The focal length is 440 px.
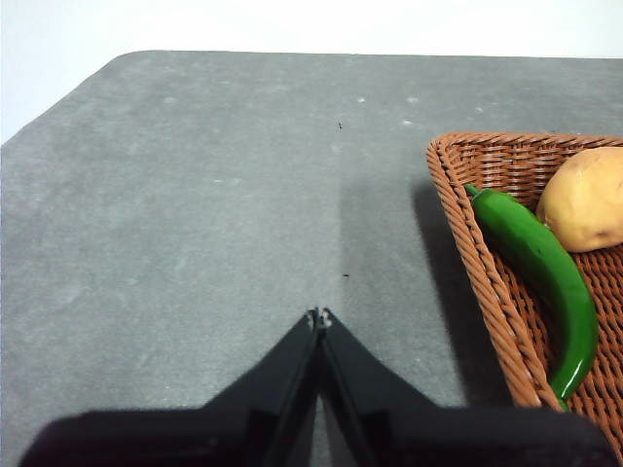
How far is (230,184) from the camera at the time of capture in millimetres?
393

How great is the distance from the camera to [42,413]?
22.0 cm

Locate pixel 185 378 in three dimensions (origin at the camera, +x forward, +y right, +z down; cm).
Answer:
(23.7, -7.1, 7.7)

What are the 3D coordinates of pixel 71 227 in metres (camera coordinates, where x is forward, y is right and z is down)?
(0.339, -0.189, -0.005)

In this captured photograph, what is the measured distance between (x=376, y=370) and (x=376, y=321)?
0.596ft

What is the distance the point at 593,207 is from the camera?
27.2 cm

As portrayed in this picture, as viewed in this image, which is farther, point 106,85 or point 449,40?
point 449,40

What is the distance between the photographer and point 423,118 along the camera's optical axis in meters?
0.514

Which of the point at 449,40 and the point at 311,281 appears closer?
the point at 311,281

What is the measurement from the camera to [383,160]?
0.433 m

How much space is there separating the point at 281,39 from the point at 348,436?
70.3cm

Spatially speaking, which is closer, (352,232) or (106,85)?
(352,232)

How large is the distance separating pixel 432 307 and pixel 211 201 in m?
0.199

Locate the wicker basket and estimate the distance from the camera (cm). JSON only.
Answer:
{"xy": [467, 244], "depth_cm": 23.1}

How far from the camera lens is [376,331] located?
0.868ft

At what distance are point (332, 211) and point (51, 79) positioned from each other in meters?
0.604

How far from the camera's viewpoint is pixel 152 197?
0.372 meters

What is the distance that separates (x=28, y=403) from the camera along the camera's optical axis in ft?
0.734
